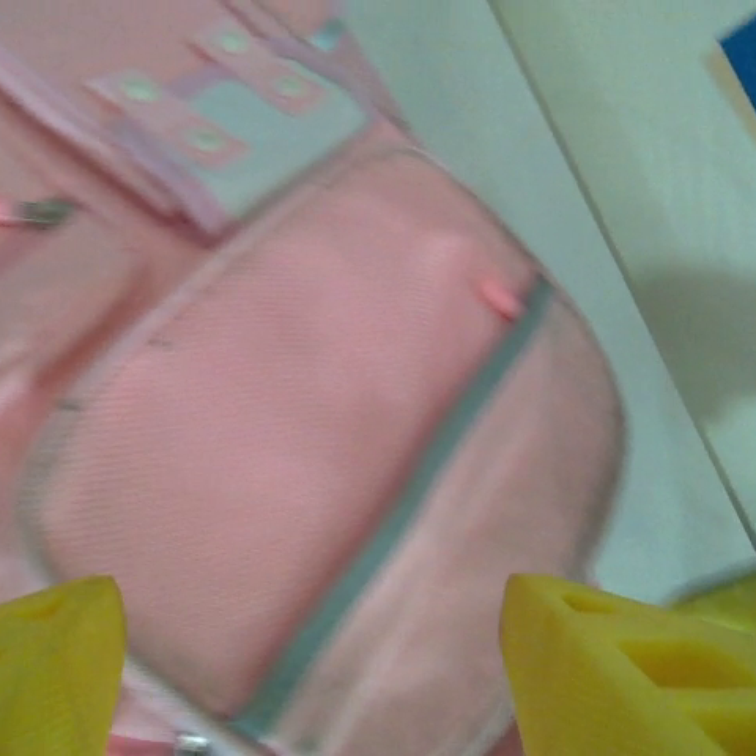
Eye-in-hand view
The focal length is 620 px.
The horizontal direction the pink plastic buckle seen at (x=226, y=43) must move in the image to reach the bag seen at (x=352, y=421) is right.
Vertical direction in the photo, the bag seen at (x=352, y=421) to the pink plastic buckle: up.
